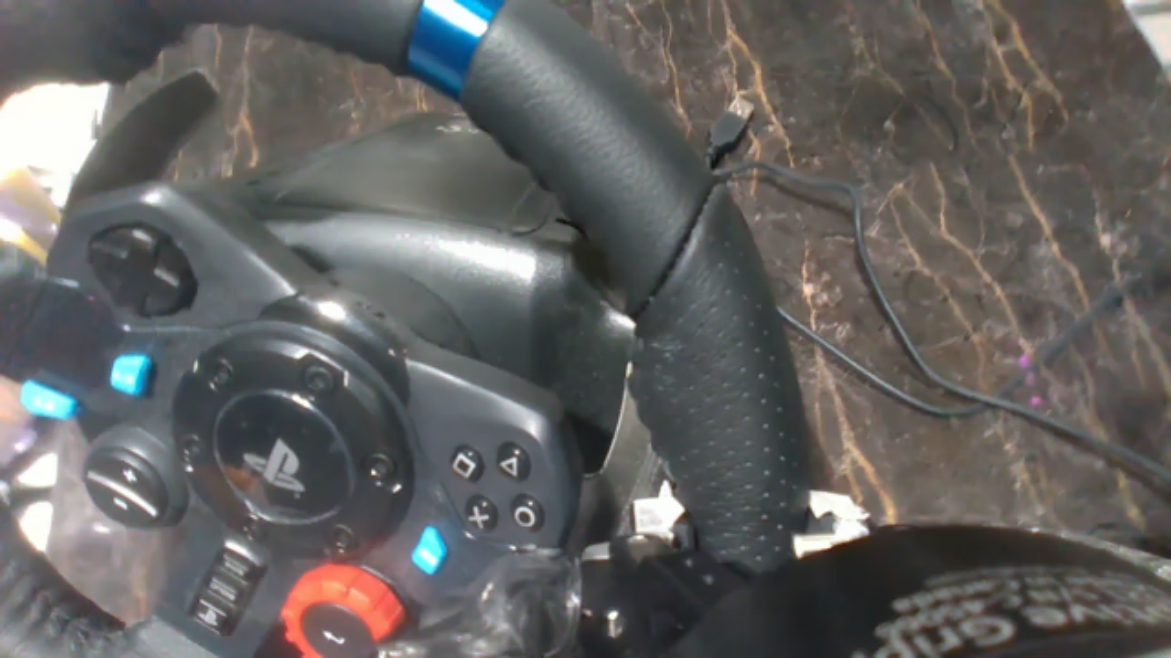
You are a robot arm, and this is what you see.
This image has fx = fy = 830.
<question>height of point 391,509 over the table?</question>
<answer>175 millimeters</answer>
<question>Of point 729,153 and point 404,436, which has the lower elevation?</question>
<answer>Point 729,153</answer>
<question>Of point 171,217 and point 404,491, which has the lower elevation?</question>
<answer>Point 404,491</answer>
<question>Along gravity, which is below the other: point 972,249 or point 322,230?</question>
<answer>Point 972,249</answer>
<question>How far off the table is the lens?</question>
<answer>374 millimeters</answer>
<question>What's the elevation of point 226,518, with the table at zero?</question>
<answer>166 millimeters</answer>
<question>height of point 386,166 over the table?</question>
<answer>141 millimeters</answer>
